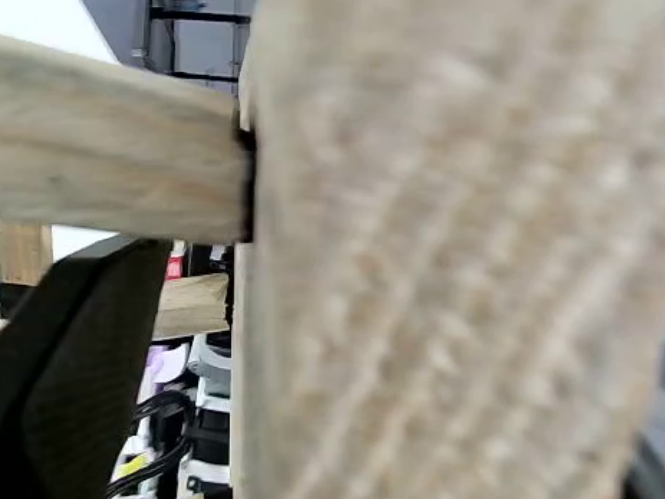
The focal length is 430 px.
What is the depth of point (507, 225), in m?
0.046
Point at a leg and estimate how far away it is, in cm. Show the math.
Pixel: (32, 125)
Endpoints: (21, 221), (44, 47)
Size in the image = √((44 - 21)² + (221 - 47)²) = 176 px
Real size ≈ 2.0 cm
Distance = focal length · real size / size in the image = 430 · 2.0 / 176 = 4.9 cm
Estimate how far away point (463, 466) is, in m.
0.049
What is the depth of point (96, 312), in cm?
6.6
